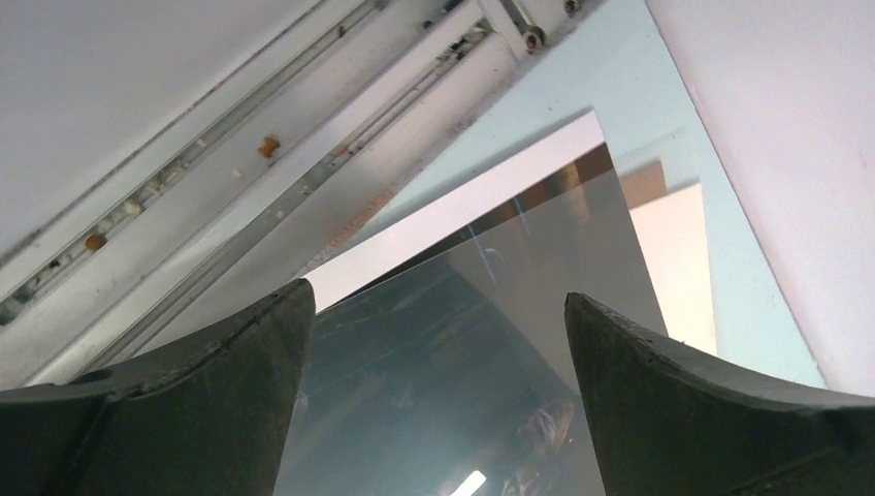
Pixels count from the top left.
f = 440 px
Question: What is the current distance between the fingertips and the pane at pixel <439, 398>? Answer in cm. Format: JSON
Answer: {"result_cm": 7.5}

